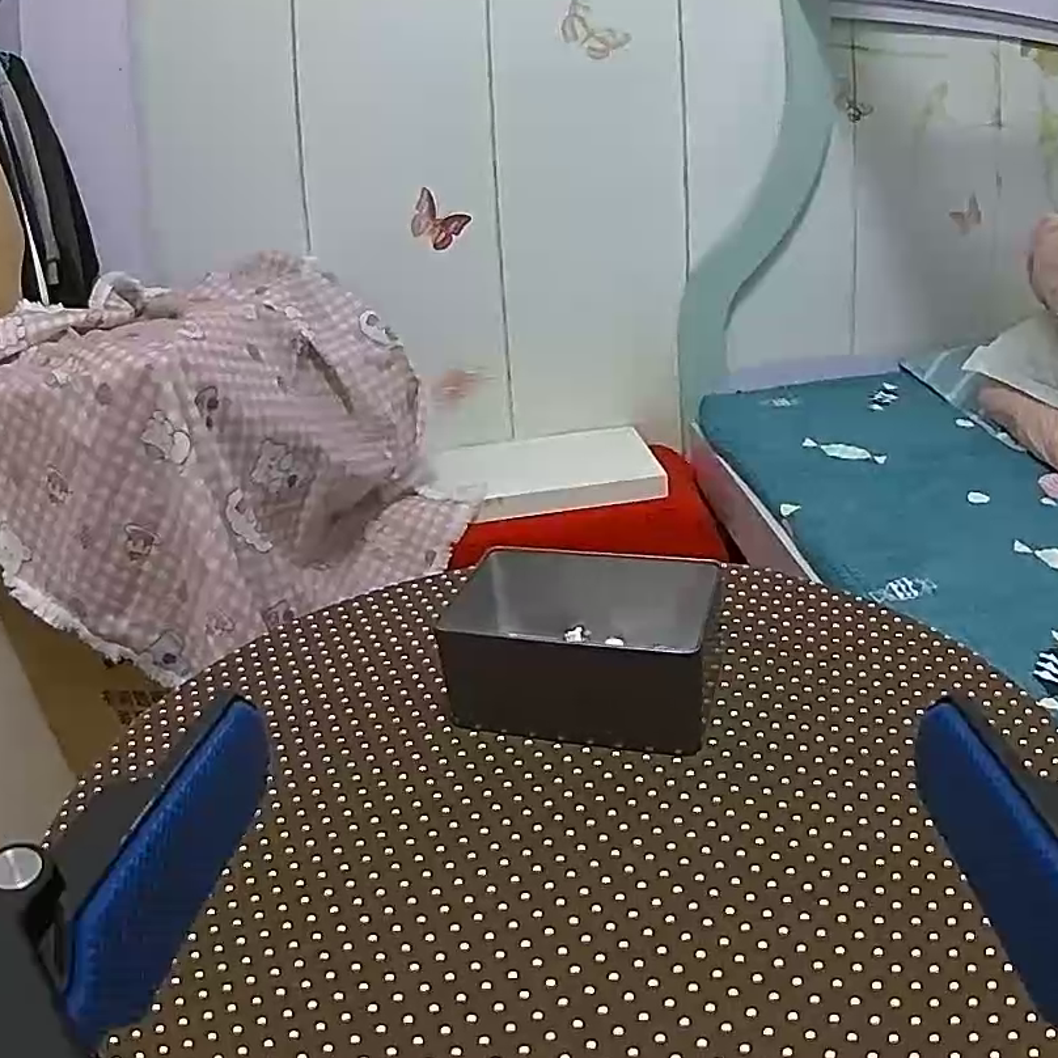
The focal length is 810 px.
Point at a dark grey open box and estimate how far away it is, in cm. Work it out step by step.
Location: (578, 663)
Edges: (434, 627), (705, 660)
Apparent span = sqrt((705 - 434)^2 + (660 - 627)^2) = 273 px
Physical span: about 14.0 cm
Depth = focal length * physical span / apparent span = 810 * 14.0 / 273 = 41.5 cm
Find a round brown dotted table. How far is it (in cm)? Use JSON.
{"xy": [592, 998], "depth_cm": 27.0}
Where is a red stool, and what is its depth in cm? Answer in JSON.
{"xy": [592, 527], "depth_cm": 147.7}
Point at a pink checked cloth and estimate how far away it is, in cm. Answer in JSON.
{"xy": [197, 460], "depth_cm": 90.0}
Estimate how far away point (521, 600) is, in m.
0.436
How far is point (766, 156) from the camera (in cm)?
160.6
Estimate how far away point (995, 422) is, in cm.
148.5
